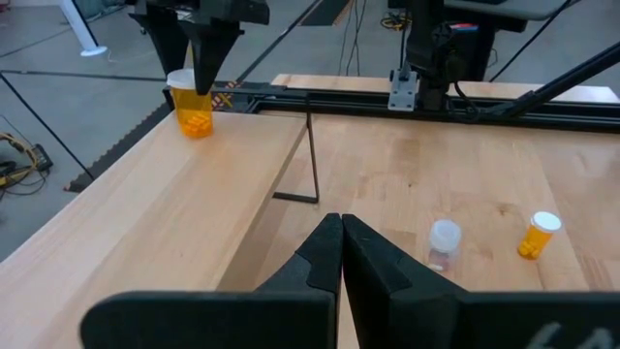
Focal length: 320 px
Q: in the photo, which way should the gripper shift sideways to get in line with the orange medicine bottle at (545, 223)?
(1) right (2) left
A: (1)
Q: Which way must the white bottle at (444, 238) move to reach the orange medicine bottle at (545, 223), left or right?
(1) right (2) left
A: (1)
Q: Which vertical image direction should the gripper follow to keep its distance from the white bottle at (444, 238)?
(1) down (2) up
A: (2)
